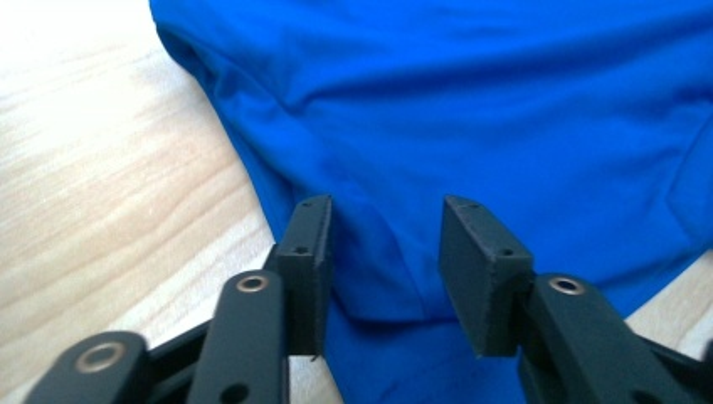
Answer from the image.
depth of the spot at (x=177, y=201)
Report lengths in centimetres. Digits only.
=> 13.4
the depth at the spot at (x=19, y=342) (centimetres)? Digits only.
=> 11.2
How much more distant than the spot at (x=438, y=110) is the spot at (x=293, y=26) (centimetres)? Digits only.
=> 2.2
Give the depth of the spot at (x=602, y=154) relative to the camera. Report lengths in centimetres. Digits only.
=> 12.1
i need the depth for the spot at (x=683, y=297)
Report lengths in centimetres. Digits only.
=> 10.7
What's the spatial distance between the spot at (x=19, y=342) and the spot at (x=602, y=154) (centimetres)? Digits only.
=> 19.5
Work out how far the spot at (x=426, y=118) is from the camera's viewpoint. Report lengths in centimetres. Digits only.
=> 13.2
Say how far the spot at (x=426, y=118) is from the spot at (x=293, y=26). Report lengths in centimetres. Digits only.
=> 7.3
